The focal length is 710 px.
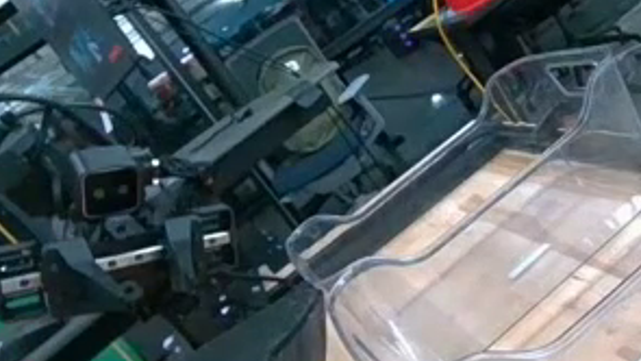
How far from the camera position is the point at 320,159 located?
245.6 cm

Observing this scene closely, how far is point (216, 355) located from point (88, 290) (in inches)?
19.40

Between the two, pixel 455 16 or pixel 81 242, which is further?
pixel 455 16

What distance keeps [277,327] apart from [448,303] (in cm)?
46.8

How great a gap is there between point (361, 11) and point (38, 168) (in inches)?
104.33

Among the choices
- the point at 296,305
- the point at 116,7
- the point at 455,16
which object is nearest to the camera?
the point at 296,305

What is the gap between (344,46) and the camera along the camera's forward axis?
2960 mm

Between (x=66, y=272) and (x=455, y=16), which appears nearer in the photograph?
(x=66, y=272)

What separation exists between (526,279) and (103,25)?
2.835ft

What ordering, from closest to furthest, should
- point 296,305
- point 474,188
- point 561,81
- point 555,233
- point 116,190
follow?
point 296,305
point 555,233
point 561,81
point 116,190
point 474,188

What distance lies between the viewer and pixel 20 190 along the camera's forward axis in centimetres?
62.6

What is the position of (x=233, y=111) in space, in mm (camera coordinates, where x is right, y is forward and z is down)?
(-205, 1837, -170)

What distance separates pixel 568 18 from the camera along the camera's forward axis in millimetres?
2100

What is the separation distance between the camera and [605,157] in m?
0.55

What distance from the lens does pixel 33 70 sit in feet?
11.04

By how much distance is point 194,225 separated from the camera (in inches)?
23.87

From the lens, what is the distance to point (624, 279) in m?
0.40

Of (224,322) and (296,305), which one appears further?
(224,322)

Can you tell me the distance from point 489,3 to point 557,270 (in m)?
1.31

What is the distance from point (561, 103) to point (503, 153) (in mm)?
173

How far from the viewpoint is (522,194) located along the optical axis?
628 mm

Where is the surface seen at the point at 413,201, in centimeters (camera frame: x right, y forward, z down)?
(10.5, 77.6, 2.3)

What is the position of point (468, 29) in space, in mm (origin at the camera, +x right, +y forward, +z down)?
(379, 1774, -385)
